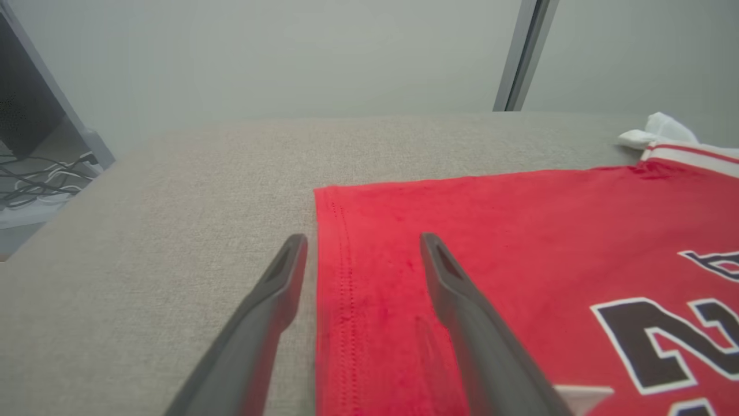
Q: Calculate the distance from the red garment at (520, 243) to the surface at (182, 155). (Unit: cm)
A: approx. 32.1 cm
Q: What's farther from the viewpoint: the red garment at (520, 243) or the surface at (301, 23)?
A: the surface at (301, 23)
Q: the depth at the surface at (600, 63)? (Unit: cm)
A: approx. 56.8 cm
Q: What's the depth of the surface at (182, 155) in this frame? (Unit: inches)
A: approx. 11.6 in
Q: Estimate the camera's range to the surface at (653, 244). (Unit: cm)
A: approx. 16.8 cm
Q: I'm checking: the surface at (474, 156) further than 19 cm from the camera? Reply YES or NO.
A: YES
